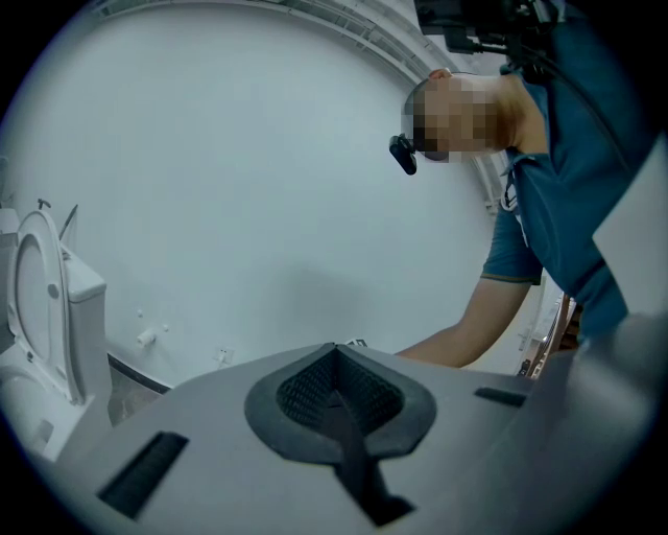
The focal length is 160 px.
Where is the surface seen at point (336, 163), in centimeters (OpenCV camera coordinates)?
(1.2, -49.1, 66.1)

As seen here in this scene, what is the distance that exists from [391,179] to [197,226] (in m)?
0.963

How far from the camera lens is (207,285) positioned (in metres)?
0.542

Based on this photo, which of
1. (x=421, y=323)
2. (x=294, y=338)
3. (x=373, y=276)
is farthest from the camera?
(x=421, y=323)

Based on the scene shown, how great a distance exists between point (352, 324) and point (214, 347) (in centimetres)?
68.7

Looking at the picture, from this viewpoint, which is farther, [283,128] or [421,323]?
[421,323]

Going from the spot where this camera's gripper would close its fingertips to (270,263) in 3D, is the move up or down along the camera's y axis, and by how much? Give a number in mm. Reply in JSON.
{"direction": "up", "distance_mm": 71}

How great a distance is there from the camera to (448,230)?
1.032 metres

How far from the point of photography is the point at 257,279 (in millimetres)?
619

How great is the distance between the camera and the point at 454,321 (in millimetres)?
1289

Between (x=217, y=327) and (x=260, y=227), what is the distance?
0.473m

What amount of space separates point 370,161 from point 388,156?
0.150 meters

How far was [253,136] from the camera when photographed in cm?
51.0

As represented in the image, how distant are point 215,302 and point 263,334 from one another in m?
0.254

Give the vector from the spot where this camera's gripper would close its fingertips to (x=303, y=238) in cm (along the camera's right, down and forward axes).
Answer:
(-14.0, -18.0, 55.3)

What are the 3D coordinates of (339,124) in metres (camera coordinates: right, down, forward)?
(0.029, -0.718, 0.630)

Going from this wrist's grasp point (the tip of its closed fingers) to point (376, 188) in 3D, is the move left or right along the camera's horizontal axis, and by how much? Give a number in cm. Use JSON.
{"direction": "right", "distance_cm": 21.1}

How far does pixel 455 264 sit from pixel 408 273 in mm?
607

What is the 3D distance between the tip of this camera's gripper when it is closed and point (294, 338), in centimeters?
69.4

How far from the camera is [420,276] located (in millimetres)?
965

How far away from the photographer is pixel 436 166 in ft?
2.992

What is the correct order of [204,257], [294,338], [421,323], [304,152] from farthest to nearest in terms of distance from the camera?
1. [421,323]
2. [294,338]
3. [304,152]
4. [204,257]

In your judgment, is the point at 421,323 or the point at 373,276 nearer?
the point at 373,276

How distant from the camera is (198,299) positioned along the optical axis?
0.533 metres

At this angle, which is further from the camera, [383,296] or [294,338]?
[383,296]

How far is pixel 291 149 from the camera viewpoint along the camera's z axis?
0.581 m

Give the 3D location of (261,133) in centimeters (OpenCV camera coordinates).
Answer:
(-31.1, -57.9, 51.9)
